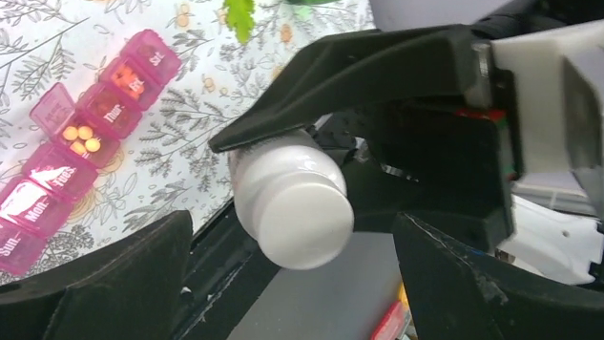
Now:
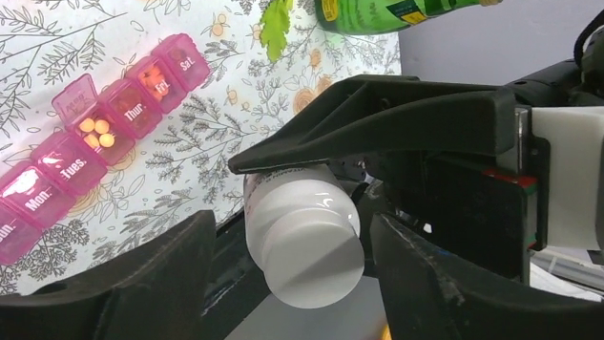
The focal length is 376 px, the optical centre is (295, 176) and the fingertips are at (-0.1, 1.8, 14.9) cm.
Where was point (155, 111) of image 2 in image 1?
[133, 109]
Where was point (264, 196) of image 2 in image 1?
[247, 169]
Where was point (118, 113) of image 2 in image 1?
[98, 117]
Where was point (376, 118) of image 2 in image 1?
[343, 75]
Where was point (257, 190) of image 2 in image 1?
[240, 165]
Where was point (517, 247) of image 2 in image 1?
[496, 180]
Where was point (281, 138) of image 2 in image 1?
[257, 112]
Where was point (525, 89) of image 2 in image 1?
[489, 25]
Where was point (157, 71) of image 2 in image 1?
[129, 70]
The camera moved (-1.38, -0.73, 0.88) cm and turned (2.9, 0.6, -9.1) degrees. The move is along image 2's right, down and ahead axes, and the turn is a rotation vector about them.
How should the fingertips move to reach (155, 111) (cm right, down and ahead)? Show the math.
In image 1: (133, 109)
Lens distortion: small
Without the rotation = (133, 109) rotated by (-2.9, -0.6, 9.1) degrees = (141, 103)
Shift in x = 141 - 155 = -14 px
Pixels from centre = 141 - 295 = -154 px
Depth = (focal length · move right - pixels from centre · move ahead) / shift = (376 · (-1.38) - (-154) · 0.88) / (-14) = (-518.88 - (-135.52)) / (-14) = -383.36 / (-14) = 27.4 cm
Right of the camera = (x - centre x) · depth / focal length = (155 - 295) · 27.4 / 376 = -10.2 cm
Down from the camera = (y - centre y) · depth / focal length = (111 - 176) · 27.4 / 376 = -4.7 cm
Offset = (right, down, depth) - fingertips = (-10.2, -4.7, 27.4) - (-0.1, 1.8, 14.9) = (-10.1, -6.5, 12.5) cm
Would the fingertips close on that exact spot? no
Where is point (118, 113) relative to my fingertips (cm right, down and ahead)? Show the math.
In image 1: (98, 117)
Lens distortion: small
Without the rotation = (98, 117) rotated by (-2.9, -0.6, 9.1) degrees = (105, 105)
Shift in x = 105 - 118 = -13 px
Pixels from centre = 105 - 295 = -190 px
Depth = (focal length · move right - pixels from centre · move ahead) / shift = (376 · (-1.38) - (-190) · 0.88) / (-13) = (-518.88 - (-167.2)) / (-13) = -351.68 / (-13) = 27.1 cm
Right of the camera ≈ -12.9 cm
Down from the camera ≈ -4.6 cm
Offset = (right, down, depth) - fingertips = (-12.9, -4.6, 27.1) - (-0.1, 1.8, 14.9) = (-12.8, -6.4, 12.2) cm
Would the fingertips close on that exact spot? no
